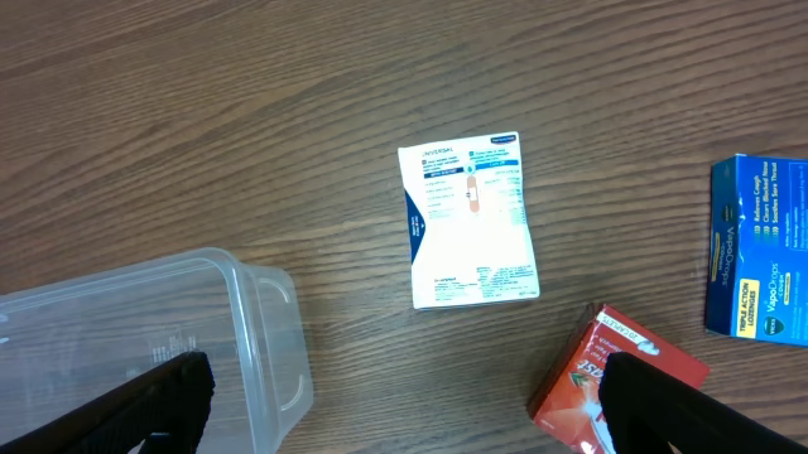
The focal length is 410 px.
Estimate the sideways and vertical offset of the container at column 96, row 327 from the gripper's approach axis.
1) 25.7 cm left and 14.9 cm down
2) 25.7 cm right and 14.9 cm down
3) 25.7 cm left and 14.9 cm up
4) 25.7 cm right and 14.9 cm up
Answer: 1
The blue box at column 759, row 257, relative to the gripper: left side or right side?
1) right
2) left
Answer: 1
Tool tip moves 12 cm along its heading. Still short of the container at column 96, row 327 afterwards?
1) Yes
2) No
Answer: 1
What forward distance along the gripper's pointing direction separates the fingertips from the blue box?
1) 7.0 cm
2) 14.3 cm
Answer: 2
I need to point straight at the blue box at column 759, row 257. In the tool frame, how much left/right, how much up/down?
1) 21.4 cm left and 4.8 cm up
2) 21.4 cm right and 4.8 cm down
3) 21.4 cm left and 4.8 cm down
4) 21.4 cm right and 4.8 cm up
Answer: 2
